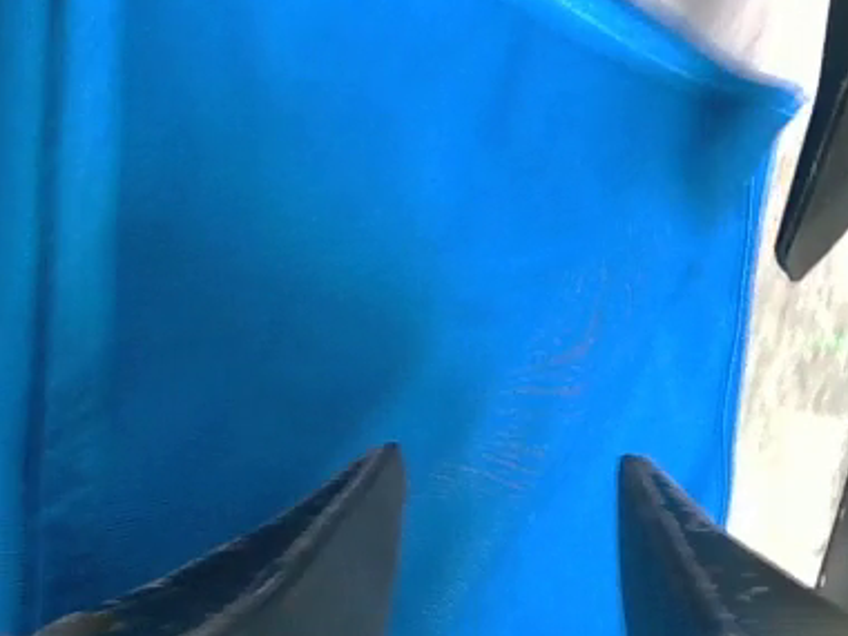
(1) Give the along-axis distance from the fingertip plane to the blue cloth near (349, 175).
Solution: 0.043 metres.
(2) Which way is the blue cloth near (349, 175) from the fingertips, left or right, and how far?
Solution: Left by 0.029 metres.
